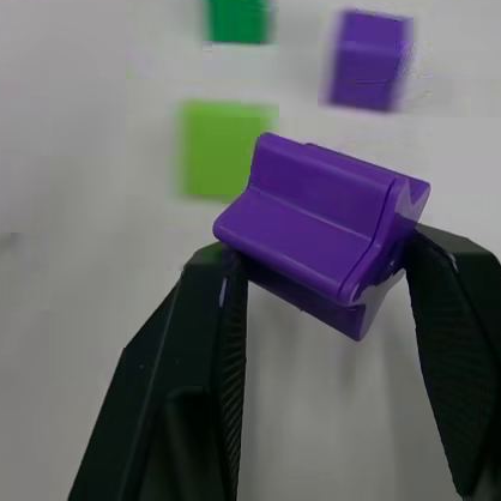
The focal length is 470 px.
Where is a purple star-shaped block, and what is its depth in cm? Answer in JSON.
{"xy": [318, 228], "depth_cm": 8.5}
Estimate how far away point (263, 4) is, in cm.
21.1
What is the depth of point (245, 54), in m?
0.220
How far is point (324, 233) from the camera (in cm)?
8.4
